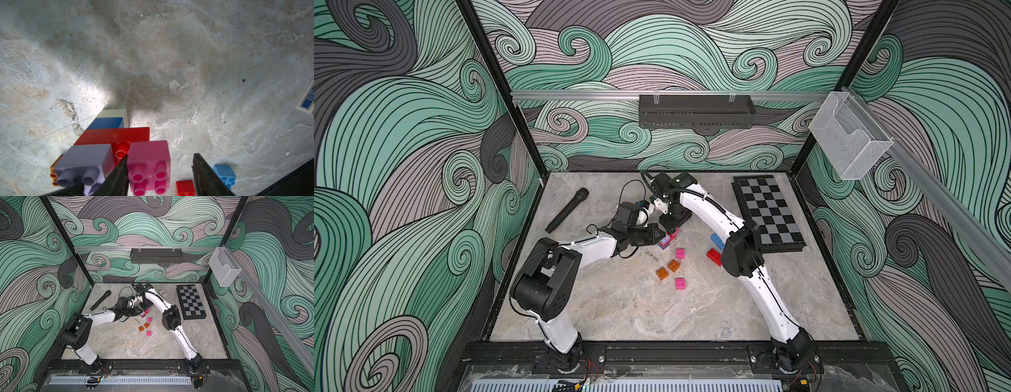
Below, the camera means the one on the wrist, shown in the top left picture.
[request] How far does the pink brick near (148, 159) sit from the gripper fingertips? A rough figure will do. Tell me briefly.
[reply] The separation between the fingertips and the pink brick near (148, 159) measures 2 cm.
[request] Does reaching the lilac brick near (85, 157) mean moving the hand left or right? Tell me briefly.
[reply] Aligning the TCP with the lilac brick near (85, 157) requires a shift to the left.
